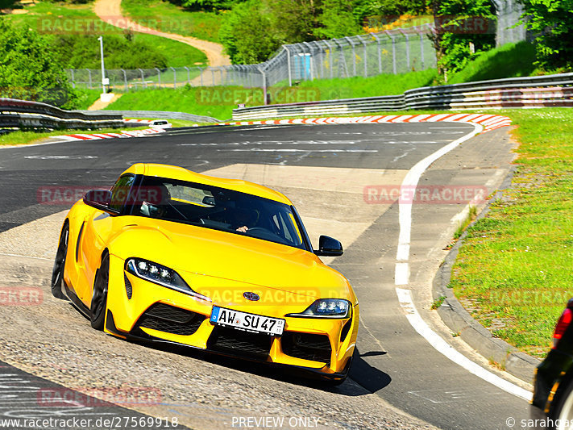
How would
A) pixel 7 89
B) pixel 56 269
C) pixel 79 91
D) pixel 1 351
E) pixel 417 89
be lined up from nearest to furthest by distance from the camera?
pixel 1 351
pixel 56 269
pixel 417 89
pixel 7 89
pixel 79 91

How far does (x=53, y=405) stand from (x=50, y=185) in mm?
11022

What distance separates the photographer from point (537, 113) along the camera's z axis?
89.2 feet

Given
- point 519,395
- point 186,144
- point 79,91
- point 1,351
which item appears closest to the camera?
point 1,351

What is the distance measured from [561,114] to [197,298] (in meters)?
22.5

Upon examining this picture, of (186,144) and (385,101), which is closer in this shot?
(186,144)

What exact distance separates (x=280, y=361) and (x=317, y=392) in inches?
15.1

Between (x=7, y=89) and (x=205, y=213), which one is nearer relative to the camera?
(x=205, y=213)

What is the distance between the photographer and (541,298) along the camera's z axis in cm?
815

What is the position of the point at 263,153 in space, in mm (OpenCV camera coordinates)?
(-643, -1684, 20915)

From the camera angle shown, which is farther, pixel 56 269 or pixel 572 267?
pixel 572 267

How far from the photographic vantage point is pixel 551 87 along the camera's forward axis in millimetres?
30545

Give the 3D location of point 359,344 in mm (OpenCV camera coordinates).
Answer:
(712, 1260, 7402)

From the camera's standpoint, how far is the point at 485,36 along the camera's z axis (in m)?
46.0

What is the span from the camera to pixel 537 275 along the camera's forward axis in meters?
8.91

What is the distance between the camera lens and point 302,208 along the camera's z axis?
1404cm

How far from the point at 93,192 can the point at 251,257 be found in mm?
2074

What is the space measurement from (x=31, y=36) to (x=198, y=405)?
5908cm

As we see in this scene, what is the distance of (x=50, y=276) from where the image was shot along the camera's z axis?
8.19 meters

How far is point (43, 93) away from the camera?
55936mm

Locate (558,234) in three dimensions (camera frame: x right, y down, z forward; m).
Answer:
(3.84, 0.27, 10.78)

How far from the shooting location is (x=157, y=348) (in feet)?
18.0

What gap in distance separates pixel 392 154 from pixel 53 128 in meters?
16.7
